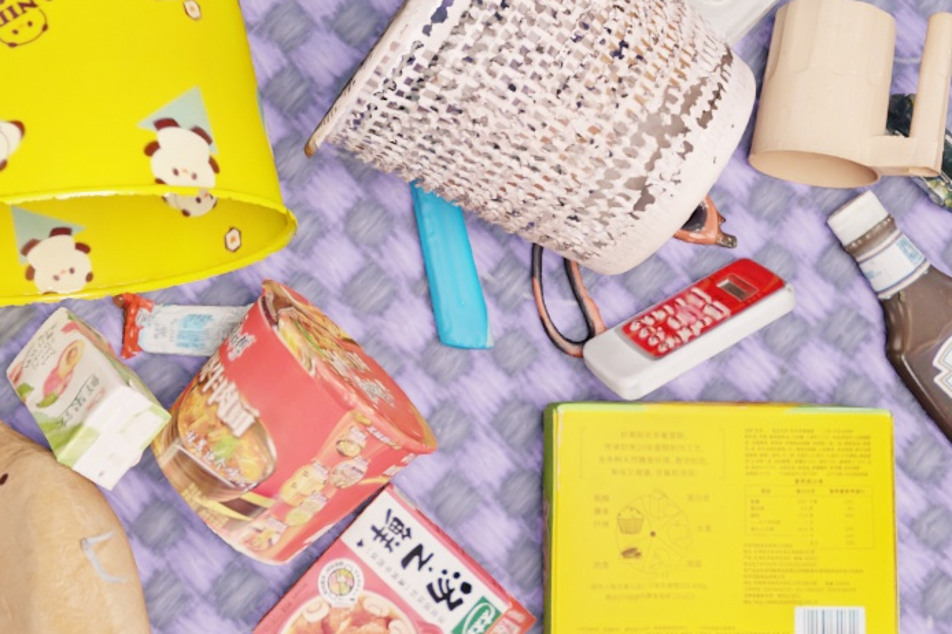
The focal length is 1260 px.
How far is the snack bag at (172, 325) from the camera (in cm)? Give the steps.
Edge pixels: (121, 310), (249, 307)
Actual span across the line of sight ~ 7.8 cm
Apparent span = sqrt((249 - 121)**2 + (310 - 307)**2) = 128 px
Depth = focal length * actual span / apparent span = 1260 * 7.8 / 128 = 76.8 cm
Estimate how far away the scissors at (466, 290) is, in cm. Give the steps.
Edge pixels: (416, 223), (737, 241)
Actual span across the line of sight ~ 20.8 cm
Apparent span = sqrt((737 - 416)**2 + (241 - 223)**2) = 322 px
Depth = focal length * actual span / apparent span = 1260 * 20.8 / 322 = 81.4 cm
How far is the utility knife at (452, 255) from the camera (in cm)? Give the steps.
Edge pixels: (433, 191), (465, 349)
Actual span across the line of sight ~ 10.3 cm
Apparent span = sqrt((465 - 433)**2 + (349 - 191)**2) = 161 px
Depth = focal length * actual span / apparent span = 1260 * 10.3 / 161 = 80.6 cm
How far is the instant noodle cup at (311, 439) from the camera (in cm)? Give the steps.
Edge pixels: (264, 282), (433, 452)
Actual span across the line of sight ~ 13.7 cm
Apparent span = sqrt((433 - 264)**2 + (452 - 282)**2) = 240 px
Depth = focal length * actual span / apparent span = 1260 * 13.7 / 240 = 71.9 cm
